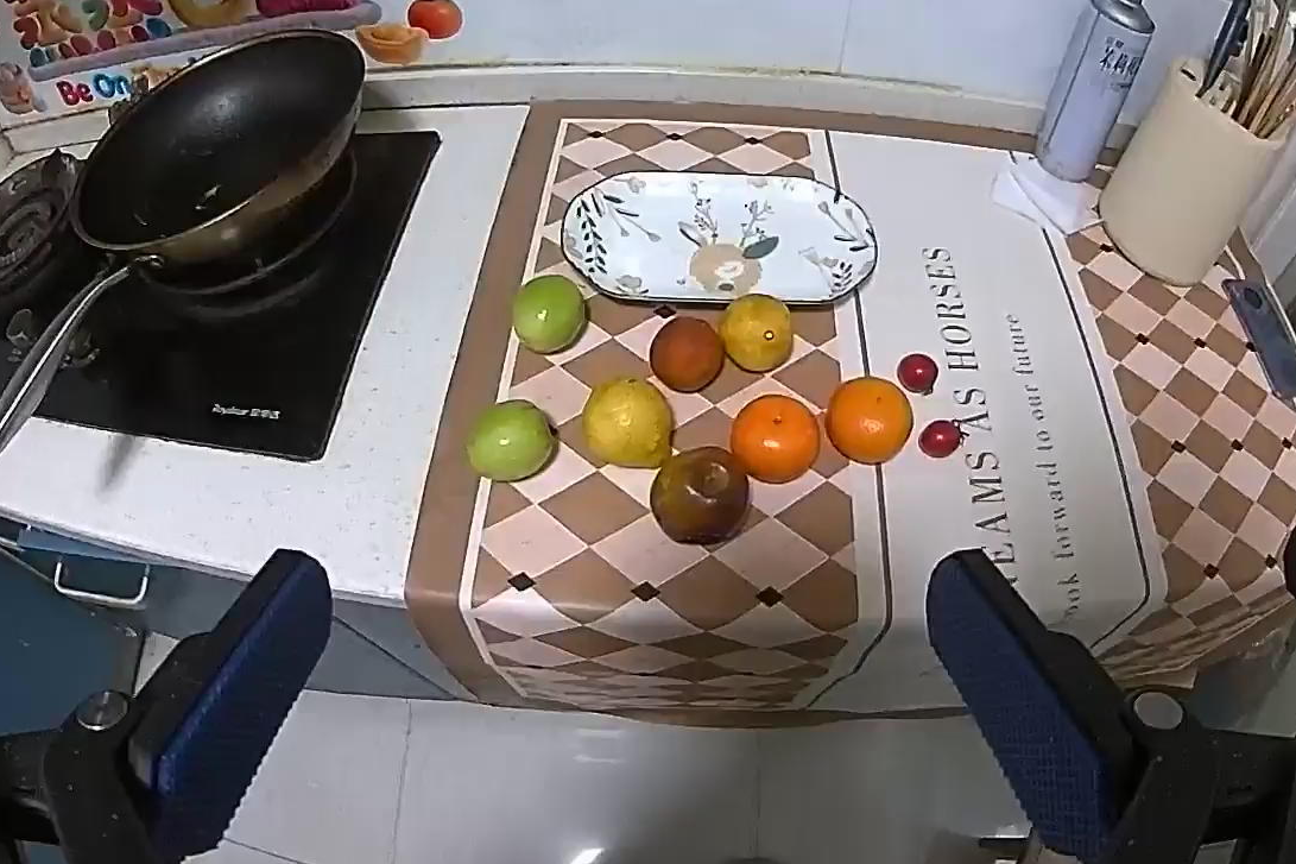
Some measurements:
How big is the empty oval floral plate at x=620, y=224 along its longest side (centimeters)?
28.1cm

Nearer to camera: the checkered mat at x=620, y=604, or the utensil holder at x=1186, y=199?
the checkered mat

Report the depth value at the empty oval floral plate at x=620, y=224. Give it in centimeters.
65.9cm

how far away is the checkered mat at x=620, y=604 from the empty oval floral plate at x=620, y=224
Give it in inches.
13.5in

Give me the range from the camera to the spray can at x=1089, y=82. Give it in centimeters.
61.5cm

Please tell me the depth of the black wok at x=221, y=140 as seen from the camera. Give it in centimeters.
66.4cm

